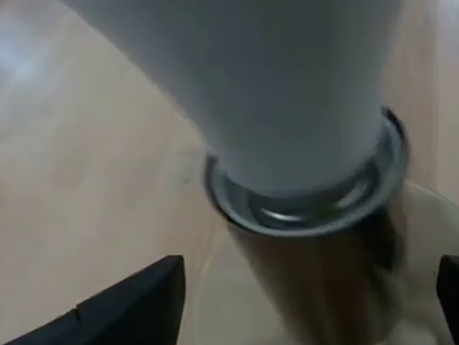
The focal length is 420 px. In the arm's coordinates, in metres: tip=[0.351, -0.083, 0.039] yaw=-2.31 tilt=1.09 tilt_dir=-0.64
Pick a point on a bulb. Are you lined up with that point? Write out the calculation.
Bulb: at (256, 37)
Where the gripper would land if it went straight down: (325, 335)
Gap right in the picture ≈ 0.002 m
Gap up in the picture ≈ -0.013 m (as if seen from straight overhead; perspective puts the point's pixel above the landing spot)
Picture right, in the arm's axes = (cos(yaw), sin(yaw)) = (cos(-2.31), sin(-2.31)) = (-0.674, -0.739)
Picture up, in the arm's axes = (-sin(yaw), cos(yaw)) = (0.739, -0.674)
Move = gap right * picture right + gap up * picture up = 0.002 * (-0.674, -0.739) + (-0.013) * (0.739, -0.674) = (-0.011, 0.007) m
New position = tip + move = (0.351, -0.083) + (-0.011, 0.007) = (0.340, -0.076) m
Distance to move = sqrt((-0.011)^2 + 0.007^2) = 0.013 m
Lined up (within 0.02 m)? 0.013 < 0.02, so yes
